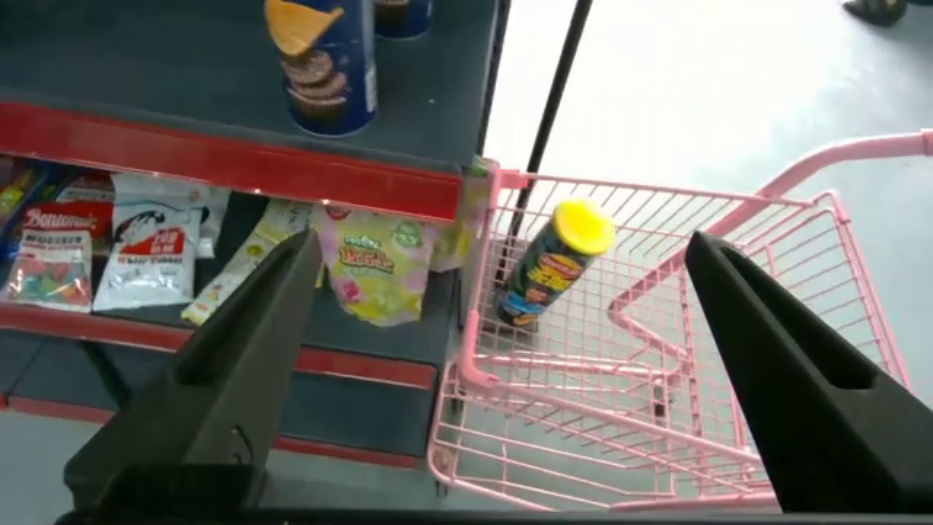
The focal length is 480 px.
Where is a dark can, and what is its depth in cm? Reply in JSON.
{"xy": [397, 22], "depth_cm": 42.2}
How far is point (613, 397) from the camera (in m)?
1.19
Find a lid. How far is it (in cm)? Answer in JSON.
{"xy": [585, 226], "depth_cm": 48.0}
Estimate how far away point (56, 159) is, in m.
0.37
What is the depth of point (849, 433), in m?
0.07
